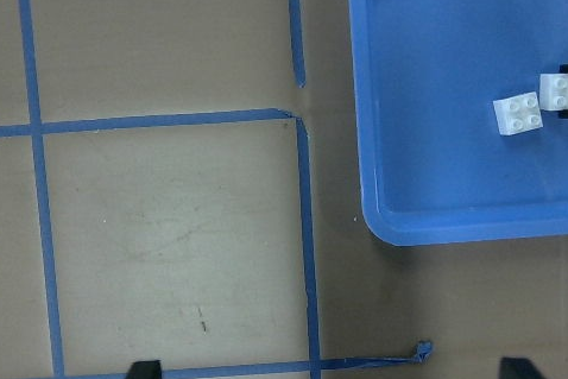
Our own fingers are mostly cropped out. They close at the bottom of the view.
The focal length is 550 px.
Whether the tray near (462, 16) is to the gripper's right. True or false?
True
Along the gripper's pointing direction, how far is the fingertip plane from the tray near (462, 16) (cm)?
35.5 cm
